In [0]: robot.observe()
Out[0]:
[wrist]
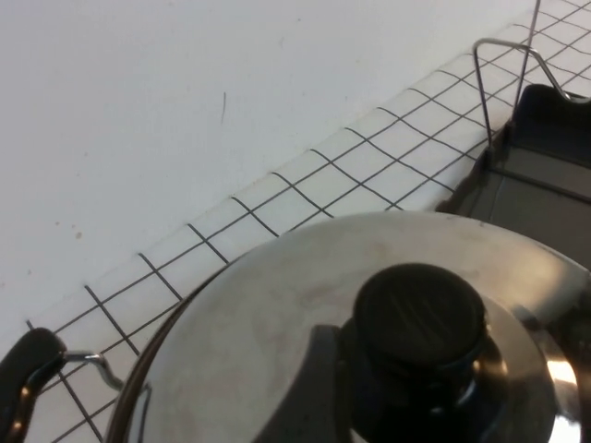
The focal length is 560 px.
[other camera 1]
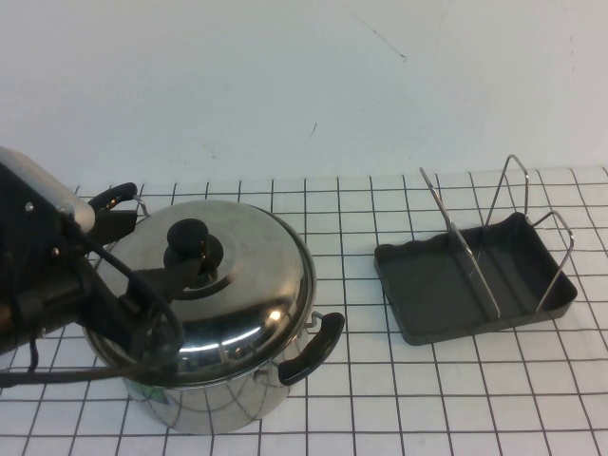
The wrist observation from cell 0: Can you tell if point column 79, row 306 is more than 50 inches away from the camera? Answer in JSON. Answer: {"answer": false}
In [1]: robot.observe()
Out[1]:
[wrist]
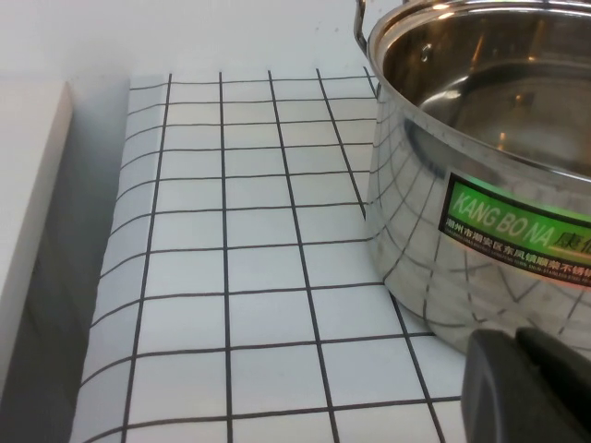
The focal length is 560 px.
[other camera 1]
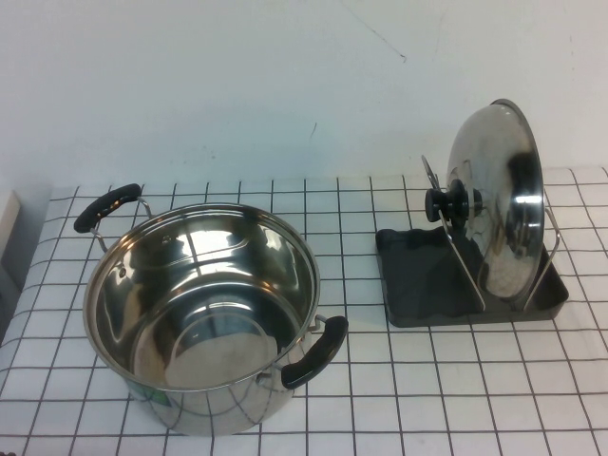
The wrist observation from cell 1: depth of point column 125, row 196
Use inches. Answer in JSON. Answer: {"answer_in": 16.6}
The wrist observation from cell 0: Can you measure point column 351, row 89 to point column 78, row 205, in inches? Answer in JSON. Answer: {"answer_in": 11.2}
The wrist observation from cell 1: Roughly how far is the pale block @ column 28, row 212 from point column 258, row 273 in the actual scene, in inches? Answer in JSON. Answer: {"answer_in": 7.4}
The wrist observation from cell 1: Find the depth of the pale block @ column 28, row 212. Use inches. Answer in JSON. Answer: {"answer_in": 16.3}
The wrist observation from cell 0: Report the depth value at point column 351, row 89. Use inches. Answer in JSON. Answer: {"answer_in": 21.8}
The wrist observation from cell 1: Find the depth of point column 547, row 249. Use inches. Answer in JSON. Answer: {"answer_in": 9.3}
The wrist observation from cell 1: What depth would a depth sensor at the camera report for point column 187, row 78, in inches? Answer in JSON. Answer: {"answer_in": 22.2}
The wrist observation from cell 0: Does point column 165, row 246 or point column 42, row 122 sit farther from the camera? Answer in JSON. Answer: {"answer": "point column 165, row 246"}
